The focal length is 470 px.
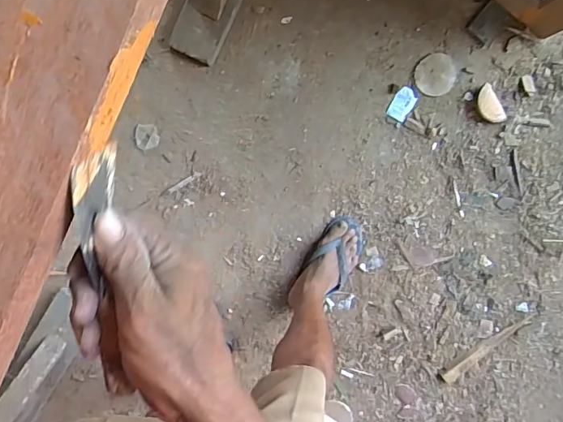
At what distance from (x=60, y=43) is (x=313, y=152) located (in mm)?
927

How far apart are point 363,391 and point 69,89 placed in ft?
3.66

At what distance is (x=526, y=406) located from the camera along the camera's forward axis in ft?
3.93

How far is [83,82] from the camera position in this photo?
21.9cm

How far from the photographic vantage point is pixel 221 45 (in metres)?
1.08

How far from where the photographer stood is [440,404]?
116.4cm

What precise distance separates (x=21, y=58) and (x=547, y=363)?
130.6 centimetres

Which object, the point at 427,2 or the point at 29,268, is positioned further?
the point at 427,2

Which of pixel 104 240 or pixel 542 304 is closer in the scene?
pixel 104 240

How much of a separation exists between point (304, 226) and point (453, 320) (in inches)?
16.61

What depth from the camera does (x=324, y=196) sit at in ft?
3.74

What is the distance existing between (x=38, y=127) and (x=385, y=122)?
38.73 inches

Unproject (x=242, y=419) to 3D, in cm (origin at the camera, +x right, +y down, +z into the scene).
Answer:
(-2.3, 12.2, 27.5)

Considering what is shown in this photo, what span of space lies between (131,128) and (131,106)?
2.02 inches

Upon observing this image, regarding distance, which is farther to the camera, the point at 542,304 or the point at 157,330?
the point at 542,304

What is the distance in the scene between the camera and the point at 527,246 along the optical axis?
1112 millimetres

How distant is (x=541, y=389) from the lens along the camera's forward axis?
1.20m

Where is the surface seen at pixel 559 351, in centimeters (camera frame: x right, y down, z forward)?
(67.6, 34.2, 115.2)

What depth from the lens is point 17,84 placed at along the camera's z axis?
219mm

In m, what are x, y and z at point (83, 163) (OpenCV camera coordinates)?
(-0.100, -0.024, 0.235)

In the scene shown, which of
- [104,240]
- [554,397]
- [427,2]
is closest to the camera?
[104,240]

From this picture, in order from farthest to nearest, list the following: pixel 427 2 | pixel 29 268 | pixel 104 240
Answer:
pixel 427 2, pixel 104 240, pixel 29 268

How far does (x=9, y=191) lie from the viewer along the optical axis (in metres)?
0.23
